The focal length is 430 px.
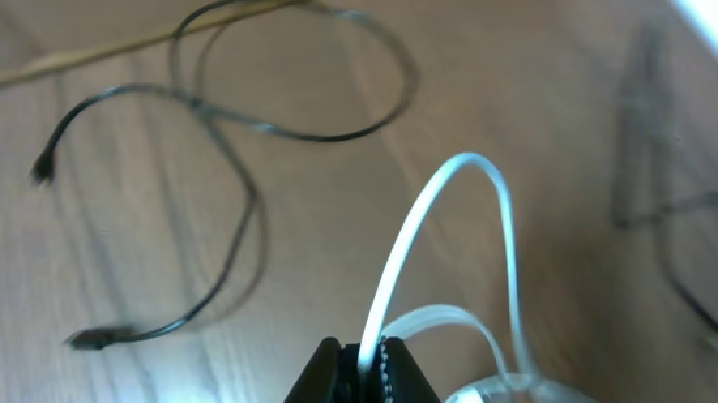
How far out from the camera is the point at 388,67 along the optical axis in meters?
0.40

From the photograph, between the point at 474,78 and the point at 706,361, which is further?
the point at 474,78

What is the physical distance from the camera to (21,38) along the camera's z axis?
1.193 feet

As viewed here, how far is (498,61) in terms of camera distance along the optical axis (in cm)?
41.1

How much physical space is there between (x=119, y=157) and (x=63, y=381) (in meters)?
0.18

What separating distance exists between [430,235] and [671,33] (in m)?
0.34

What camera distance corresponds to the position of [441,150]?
0.37 metres

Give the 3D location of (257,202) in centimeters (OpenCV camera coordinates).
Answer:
(-8.3, 0.1, 35.1)

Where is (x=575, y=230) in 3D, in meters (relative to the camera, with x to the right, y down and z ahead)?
(0.180, 0.024, 0.349)

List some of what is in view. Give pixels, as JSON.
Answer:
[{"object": "white cable", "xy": [465, 161]}]

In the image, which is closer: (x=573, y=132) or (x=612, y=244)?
(x=612, y=244)

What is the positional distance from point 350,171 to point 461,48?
0.17 m

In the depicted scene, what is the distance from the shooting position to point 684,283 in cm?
33.4

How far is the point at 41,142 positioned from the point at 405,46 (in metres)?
0.34

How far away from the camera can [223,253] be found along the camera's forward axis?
0.34 metres

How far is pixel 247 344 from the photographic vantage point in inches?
12.20

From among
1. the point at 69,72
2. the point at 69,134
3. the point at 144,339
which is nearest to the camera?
the point at 144,339

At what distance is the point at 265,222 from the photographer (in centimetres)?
34.5
